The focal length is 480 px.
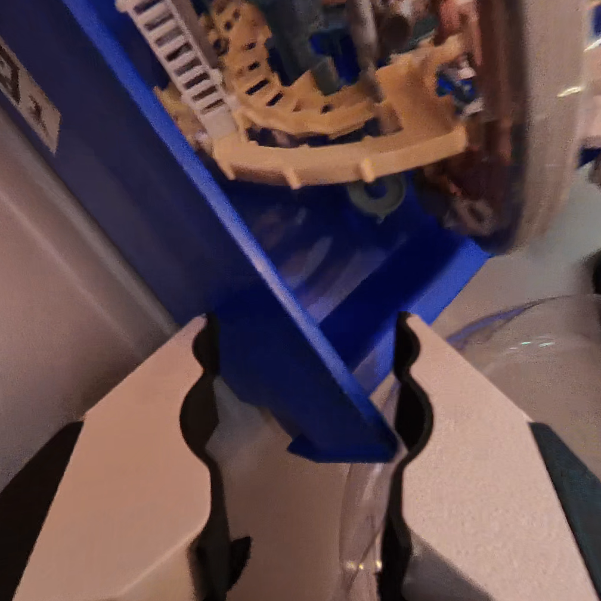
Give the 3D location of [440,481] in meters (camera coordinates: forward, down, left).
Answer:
(0.075, 0.031, -0.023)

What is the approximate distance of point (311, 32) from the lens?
6.39 inches

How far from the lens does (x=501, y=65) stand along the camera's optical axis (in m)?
0.096

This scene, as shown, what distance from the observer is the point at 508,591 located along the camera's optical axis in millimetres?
57

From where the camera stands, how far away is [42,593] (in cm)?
5.8

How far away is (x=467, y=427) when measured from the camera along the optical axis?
86mm

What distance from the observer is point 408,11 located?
0.151 m

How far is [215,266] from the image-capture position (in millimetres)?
126

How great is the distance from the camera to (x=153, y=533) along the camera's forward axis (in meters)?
0.066

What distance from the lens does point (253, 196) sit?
0.716ft

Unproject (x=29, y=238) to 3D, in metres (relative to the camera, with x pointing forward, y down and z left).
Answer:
(0.172, -0.019, 0.093)
